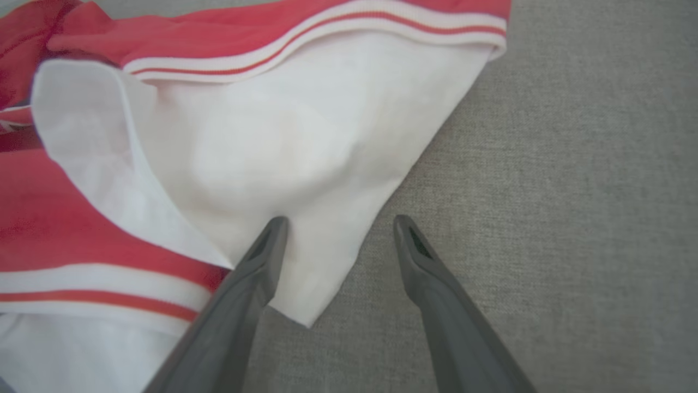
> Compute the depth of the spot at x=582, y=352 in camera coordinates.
0.088 m
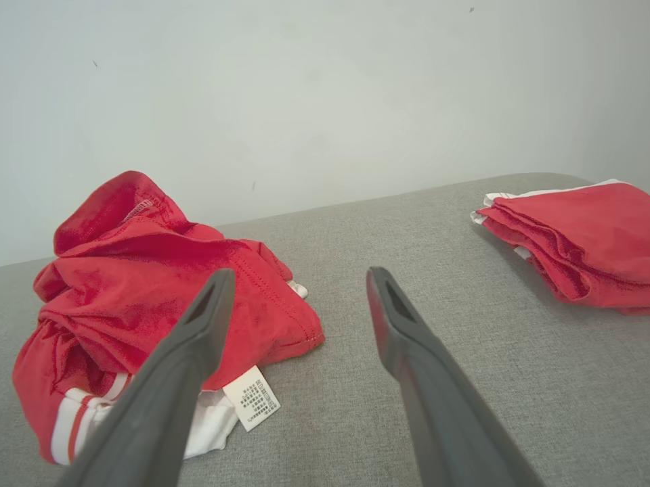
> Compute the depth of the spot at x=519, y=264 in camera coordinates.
0.286 m
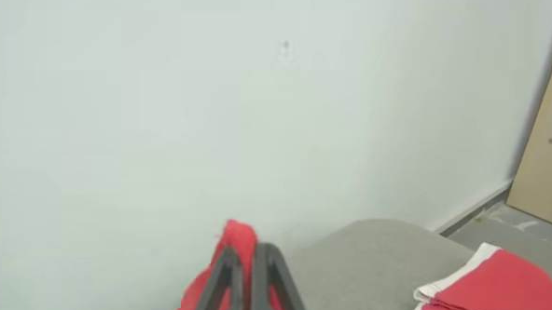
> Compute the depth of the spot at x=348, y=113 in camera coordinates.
0.696 m
